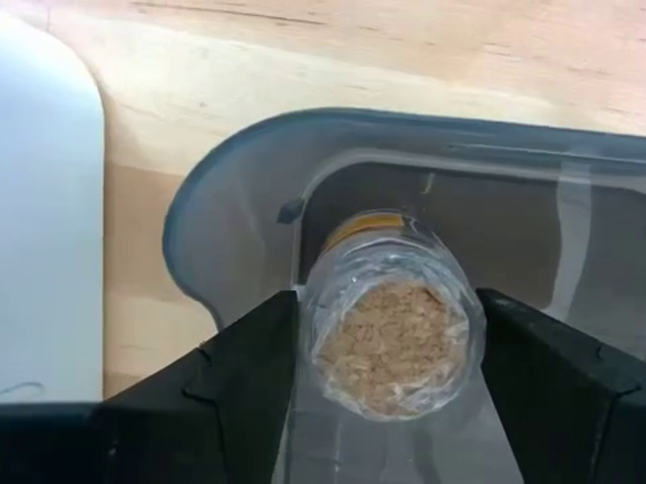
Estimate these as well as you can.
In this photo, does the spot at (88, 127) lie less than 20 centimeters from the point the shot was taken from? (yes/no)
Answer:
Yes
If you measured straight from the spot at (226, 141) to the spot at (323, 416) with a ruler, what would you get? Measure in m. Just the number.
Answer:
0.10
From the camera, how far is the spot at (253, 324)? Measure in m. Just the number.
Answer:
0.08
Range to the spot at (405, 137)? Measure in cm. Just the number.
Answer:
14
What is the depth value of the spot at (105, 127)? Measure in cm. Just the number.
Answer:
15
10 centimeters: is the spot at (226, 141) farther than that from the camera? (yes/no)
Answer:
Yes
